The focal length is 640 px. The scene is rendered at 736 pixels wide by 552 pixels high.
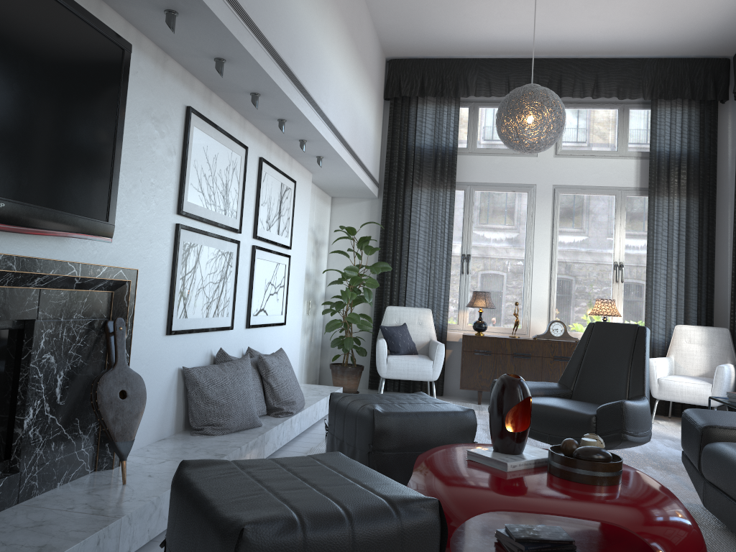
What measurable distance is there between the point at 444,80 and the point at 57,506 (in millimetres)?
5209

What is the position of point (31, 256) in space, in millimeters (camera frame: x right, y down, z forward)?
(-1076, 18, 2036)

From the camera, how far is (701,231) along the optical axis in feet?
18.9

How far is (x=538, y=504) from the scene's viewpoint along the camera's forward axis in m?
1.90

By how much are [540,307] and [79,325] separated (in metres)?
4.67

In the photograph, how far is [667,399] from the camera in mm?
5170

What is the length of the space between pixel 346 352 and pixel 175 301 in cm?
289

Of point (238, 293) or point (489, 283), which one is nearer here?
point (238, 293)

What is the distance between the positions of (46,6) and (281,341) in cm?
319

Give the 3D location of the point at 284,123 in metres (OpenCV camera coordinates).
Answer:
(-0.50, -0.75, 3.77)

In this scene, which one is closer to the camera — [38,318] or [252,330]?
[38,318]

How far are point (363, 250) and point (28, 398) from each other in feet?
13.2

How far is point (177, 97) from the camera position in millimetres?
2951

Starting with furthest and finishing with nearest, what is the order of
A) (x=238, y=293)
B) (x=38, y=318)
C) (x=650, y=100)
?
1. (x=650, y=100)
2. (x=238, y=293)
3. (x=38, y=318)

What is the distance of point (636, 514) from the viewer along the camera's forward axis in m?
1.87

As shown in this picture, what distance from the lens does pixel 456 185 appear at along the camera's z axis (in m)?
6.30

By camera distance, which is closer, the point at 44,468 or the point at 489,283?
the point at 44,468

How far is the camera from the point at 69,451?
2.23m

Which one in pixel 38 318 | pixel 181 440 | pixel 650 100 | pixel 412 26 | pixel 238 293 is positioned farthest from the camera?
pixel 650 100

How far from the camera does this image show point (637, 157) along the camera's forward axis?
6.05m

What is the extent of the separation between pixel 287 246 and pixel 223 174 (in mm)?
1293

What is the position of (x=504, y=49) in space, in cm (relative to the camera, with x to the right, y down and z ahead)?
(129, -190, 602)

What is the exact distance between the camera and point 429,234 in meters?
6.16
